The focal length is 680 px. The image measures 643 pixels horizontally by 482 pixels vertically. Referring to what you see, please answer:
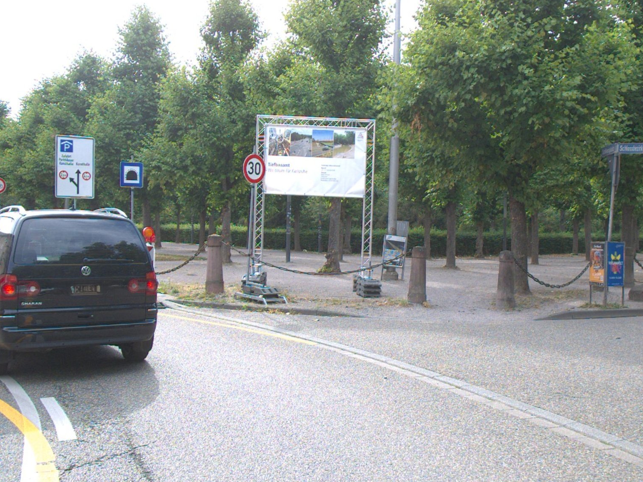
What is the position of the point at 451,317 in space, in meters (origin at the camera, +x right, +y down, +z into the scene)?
(2.43, 1.37, 12.71)

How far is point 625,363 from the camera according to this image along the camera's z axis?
8.04m

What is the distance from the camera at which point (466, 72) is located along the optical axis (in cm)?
1400

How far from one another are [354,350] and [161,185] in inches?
768

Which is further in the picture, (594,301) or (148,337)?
(594,301)

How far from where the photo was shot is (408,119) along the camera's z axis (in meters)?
15.8

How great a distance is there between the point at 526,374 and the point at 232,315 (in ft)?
21.5

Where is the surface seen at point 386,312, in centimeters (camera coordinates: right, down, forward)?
(125, 130, 1308)

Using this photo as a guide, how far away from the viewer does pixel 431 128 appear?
15475mm

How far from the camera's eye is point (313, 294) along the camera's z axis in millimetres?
15477

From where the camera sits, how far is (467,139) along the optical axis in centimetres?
1556

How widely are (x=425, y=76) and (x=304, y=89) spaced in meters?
4.52

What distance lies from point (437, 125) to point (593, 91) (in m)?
3.53

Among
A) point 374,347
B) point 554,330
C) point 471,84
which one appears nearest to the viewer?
point 374,347

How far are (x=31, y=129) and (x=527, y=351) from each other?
39.3 metres

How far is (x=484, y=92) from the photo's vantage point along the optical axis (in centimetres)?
1422

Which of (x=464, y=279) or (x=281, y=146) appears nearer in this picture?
(x=281, y=146)

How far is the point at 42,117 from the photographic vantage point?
4204cm

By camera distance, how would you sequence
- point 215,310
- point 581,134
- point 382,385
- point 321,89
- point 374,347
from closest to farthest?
point 382,385
point 374,347
point 215,310
point 581,134
point 321,89

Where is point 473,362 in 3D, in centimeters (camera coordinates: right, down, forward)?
(180, 137, 805)

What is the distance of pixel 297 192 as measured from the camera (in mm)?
15818

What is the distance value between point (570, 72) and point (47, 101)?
34.8m

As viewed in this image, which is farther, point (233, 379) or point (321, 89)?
point (321, 89)
